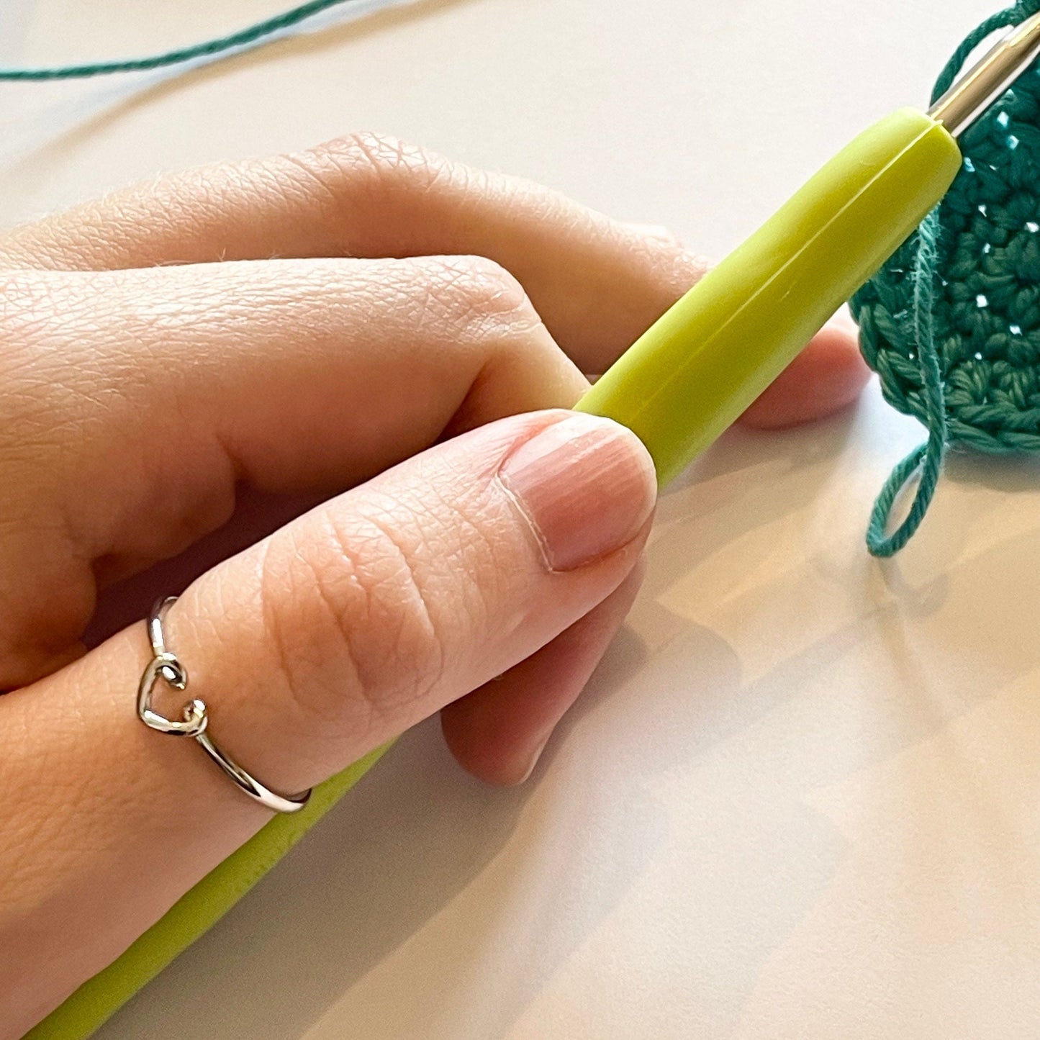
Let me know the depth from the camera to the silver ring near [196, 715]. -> 13.4 cm
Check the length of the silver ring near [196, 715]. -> 1.9 cm
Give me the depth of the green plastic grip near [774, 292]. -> 14.6 cm
